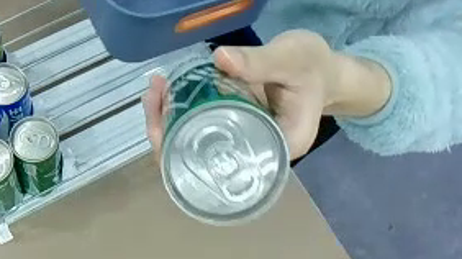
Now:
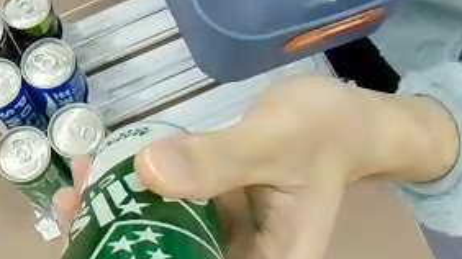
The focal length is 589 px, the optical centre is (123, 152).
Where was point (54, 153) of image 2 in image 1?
[17, 159]
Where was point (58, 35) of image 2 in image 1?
[5, 61]
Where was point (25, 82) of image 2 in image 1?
out of view
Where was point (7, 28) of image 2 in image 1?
out of view
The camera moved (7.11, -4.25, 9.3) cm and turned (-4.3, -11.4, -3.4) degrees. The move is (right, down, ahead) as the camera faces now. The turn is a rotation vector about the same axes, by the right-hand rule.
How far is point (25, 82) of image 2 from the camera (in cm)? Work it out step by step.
In image 1: out of view, so can't triangulate
Estimated depth ~ 54.2 cm
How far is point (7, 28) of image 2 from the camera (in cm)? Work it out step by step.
In image 1: out of view, so can't triangulate
Estimated depth ~ 58.1 cm
